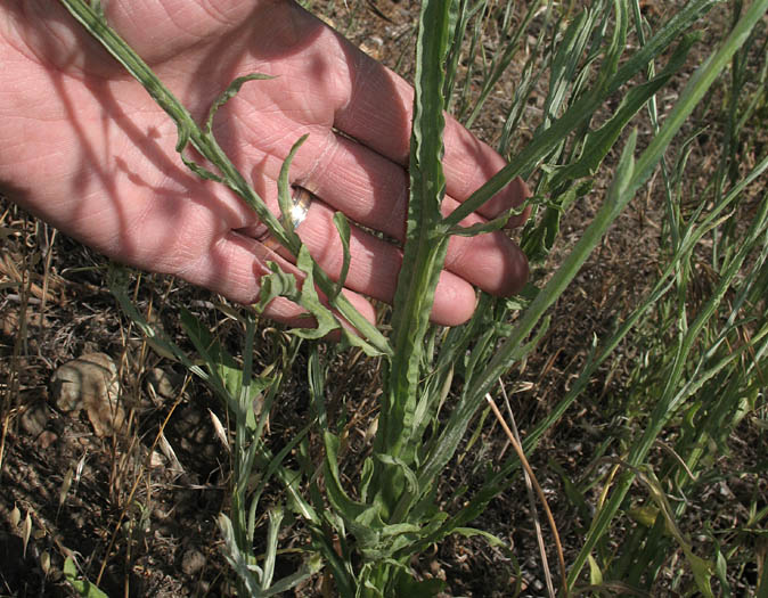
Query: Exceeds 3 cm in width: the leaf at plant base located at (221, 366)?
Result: No
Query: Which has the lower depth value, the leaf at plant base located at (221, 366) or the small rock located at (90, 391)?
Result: leaf at plant base
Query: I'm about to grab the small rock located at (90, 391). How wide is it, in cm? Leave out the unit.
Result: 3
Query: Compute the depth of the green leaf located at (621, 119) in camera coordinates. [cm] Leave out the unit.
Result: 36
